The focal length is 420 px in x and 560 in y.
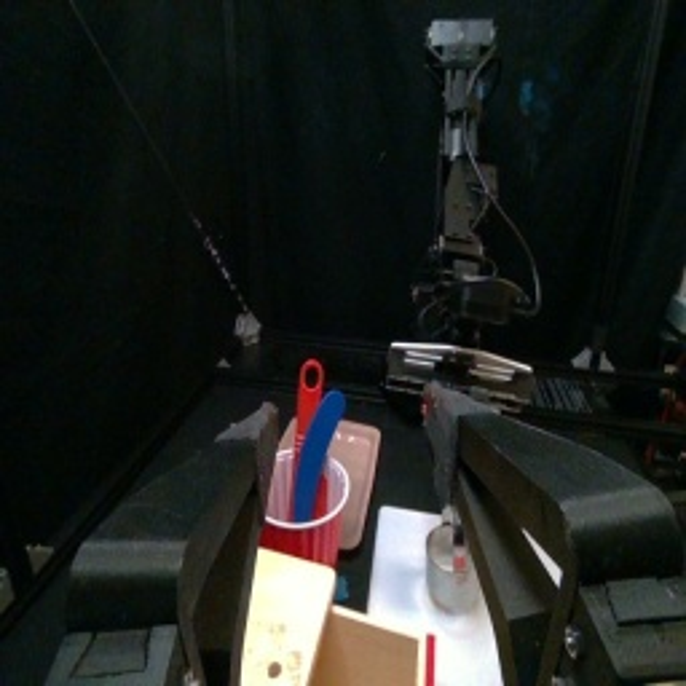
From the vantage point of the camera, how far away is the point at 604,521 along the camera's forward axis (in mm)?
62

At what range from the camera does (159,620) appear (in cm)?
5.9

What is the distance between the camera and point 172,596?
2.31 inches

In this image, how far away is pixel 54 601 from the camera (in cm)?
49.1

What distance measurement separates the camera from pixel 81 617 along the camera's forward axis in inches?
2.34

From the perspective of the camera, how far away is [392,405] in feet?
2.628

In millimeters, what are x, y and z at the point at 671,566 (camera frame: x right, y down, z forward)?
(48, 24, 60)

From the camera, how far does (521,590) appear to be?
0.298ft

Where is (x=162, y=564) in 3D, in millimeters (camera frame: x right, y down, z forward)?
(-26, 24, 59)

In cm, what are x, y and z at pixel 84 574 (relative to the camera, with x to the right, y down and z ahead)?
(-3.7, 2.5, 6.0)

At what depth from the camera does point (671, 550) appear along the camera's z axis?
0.060 m

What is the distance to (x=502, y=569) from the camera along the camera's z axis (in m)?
0.094
